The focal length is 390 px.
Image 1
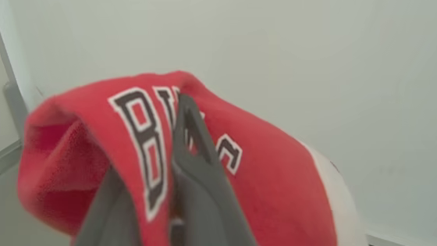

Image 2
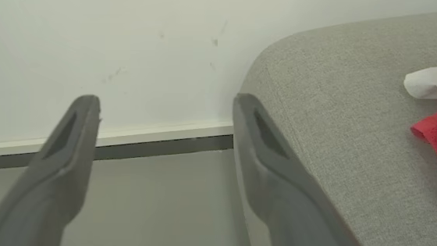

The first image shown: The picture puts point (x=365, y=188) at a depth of 66 cm.
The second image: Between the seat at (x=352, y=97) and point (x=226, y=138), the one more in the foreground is the seat at (x=352, y=97).
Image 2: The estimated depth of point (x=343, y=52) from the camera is 44 cm.
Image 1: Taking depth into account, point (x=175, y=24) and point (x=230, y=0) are 13 cm apart.
